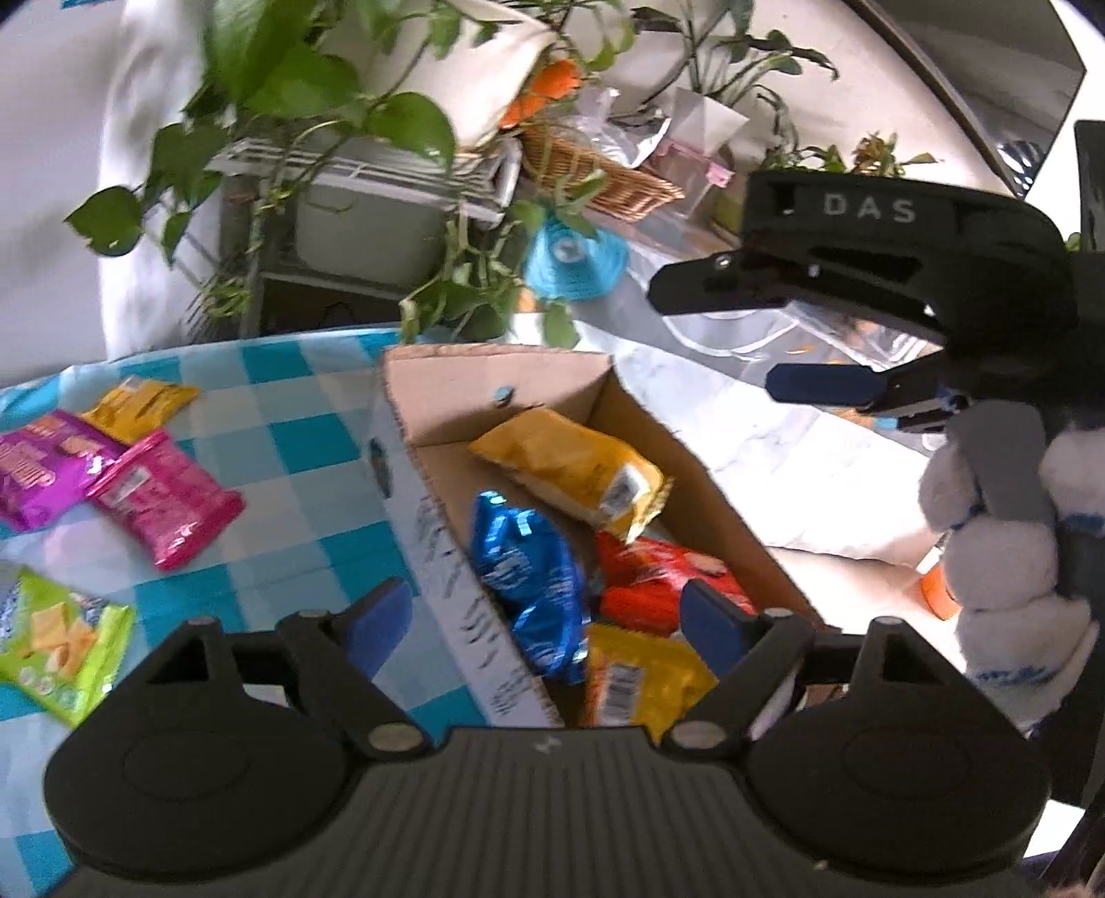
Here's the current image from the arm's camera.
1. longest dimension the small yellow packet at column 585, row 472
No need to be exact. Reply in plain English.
The object referred to as the small yellow packet at column 585, row 472 is roughly 116 mm long.
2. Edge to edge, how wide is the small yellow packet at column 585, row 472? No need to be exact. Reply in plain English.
The breadth of the small yellow packet at column 585, row 472 is about 54 mm.
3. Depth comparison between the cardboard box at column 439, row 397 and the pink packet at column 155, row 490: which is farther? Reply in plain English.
Depth comparison of the cardboard box at column 439, row 397 and the pink packet at column 155, row 490: the farther is the cardboard box.
